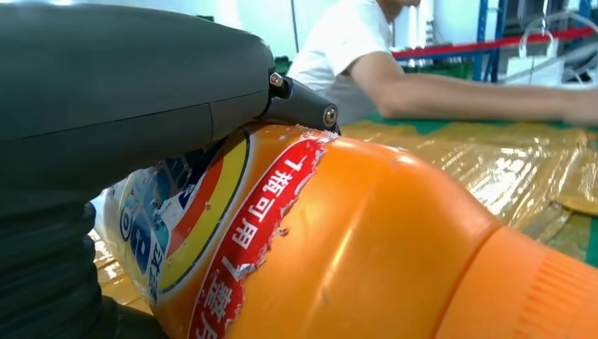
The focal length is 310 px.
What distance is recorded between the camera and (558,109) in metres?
0.342
